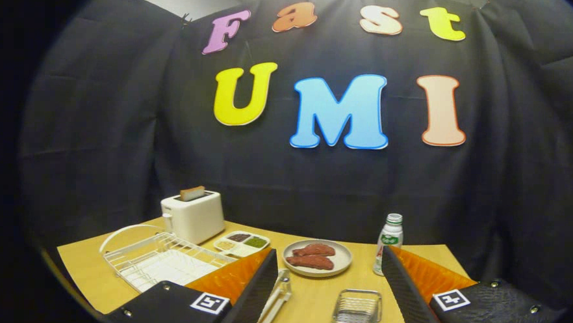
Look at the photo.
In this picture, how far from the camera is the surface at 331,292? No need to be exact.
approx. 38 cm
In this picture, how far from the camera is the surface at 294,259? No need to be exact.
approx. 51 cm
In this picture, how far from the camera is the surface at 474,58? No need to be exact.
approx. 50 cm
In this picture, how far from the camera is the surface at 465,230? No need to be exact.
approx. 53 cm
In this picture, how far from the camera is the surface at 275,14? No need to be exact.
approx. 83 cm
